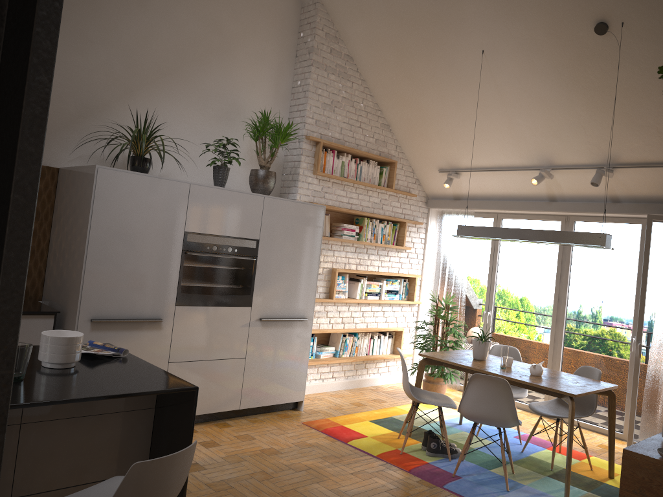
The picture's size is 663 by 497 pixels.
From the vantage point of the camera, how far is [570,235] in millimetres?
4567

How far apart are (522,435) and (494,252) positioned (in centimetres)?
229

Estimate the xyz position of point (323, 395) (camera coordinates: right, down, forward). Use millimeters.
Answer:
(-88, 1857, 6205)

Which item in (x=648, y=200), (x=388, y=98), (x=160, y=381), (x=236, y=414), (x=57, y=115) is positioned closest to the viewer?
(x=160, y=381)

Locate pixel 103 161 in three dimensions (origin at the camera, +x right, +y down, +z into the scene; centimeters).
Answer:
(-195, -54, 490)

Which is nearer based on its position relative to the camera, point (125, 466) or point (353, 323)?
point (125, 466)

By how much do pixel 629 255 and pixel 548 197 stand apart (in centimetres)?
100

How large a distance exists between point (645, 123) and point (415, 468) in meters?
3.52

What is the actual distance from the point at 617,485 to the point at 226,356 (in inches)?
129

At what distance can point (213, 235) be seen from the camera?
477cm

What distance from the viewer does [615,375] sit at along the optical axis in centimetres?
591

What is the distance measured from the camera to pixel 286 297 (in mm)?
5335

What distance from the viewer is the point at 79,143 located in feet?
15.6

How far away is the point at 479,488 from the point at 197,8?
4760 mm

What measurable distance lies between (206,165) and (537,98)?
3249 mm

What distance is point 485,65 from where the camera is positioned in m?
5.53

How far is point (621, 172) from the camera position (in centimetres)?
553

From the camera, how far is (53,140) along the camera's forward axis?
15.2 feet

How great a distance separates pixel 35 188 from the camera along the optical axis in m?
0.28

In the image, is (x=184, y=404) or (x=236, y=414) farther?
(x=236, y=414)

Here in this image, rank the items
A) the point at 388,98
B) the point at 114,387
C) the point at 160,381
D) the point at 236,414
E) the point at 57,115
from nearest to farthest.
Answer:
the point at 114,387, the point at 160,381, the point at 57,115, the point at 236,414, the point at 388,98

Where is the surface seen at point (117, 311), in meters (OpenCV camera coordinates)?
(-1.58, 0.65, 4.24)

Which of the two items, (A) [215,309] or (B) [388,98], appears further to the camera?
(B) [388,98]
